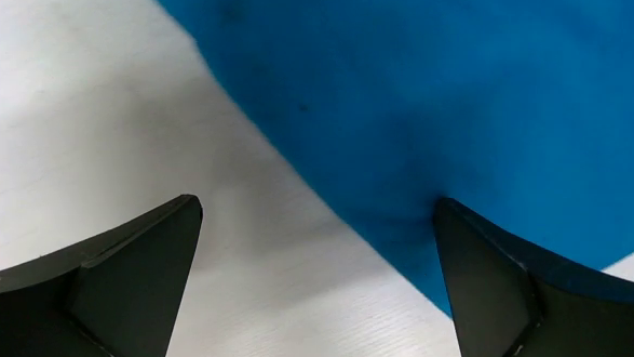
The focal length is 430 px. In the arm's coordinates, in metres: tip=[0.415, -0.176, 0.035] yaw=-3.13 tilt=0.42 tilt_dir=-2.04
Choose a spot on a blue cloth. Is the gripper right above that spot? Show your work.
Blue cloth: pixel (425, 25)
Spot straight below the gripper: (309, 187)
Error right in the image ≈ 0.040 m
Error up in the image ≈ 0.058 m
Image right, in the arm's axes = (cos(yaw), sin(yaw)) = (cos(-3.13), sin(-3.13)) = (-1.000, -0.012)
Image up, in the arm's axes = (-sin(yaw), cos(yaw)) = (0.012, -1.000)
Move = error right × image right + error up × image up = 0.040 × (-1.000, -0.012) + 0.058 × (0.012, -1.000) = (-0.039, -0.058) m
New position = tip + move = (0.415, -0.176) + (-0.039, -0.058) = (0.376, -0.234) m
Distance to move = √((-0.039)² + (-0.058)²) = 0.070 m
Lined up (within 0.02 m)? 0.070 ≥ 0.02, so no
